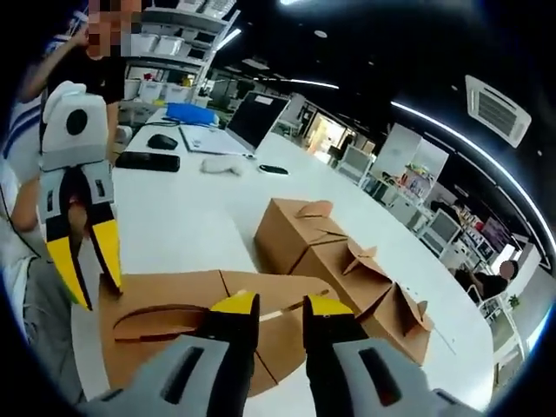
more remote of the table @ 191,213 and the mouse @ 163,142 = The mouse.
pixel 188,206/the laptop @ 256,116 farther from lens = The laptop @ 256,116.
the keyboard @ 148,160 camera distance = 34 cm.
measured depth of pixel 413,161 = 325 cm.
